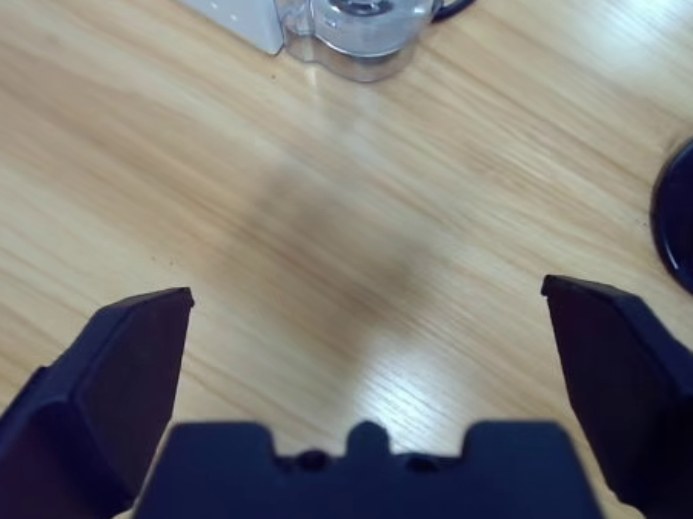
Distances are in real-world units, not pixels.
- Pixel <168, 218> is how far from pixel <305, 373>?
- 117 millimeters
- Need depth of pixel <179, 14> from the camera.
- 284 millimeters
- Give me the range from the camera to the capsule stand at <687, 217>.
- 257 millimeters
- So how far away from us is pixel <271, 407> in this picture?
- 251 millimeters
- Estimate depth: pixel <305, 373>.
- 253 millimeters
